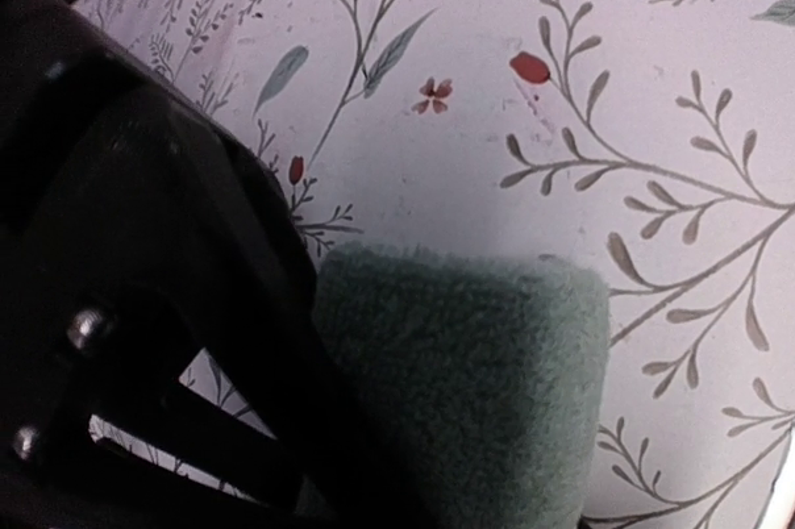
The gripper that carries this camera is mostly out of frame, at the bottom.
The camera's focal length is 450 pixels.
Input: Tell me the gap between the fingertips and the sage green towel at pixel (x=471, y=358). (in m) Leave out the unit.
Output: 0.056
